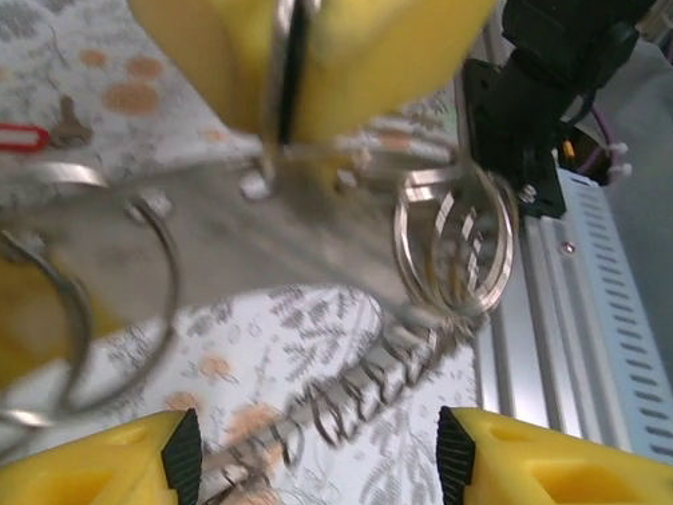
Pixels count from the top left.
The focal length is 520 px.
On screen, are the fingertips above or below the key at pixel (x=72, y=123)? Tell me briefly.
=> In the image, the fingertips are below the key at pixel (x=72, y=123).
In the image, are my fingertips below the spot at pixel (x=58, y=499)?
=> no
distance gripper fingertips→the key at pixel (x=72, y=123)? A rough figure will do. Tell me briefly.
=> roughly 13 inches
